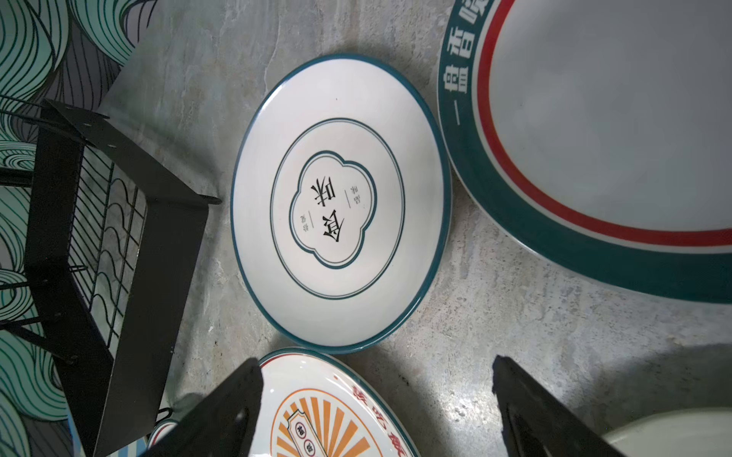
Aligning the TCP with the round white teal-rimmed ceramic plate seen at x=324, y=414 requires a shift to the left.
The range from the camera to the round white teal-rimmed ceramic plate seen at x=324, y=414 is 21 cm.
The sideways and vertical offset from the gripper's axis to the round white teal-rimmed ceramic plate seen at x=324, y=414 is 4 cm to the left and 14 cm down.
